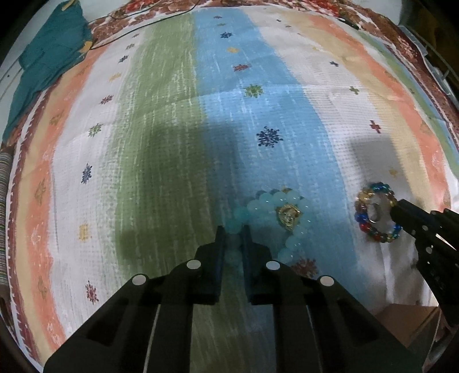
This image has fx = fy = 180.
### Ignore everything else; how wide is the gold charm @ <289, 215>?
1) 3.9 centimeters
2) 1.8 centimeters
2)

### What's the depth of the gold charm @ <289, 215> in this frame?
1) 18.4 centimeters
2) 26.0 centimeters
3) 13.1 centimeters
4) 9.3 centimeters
3)

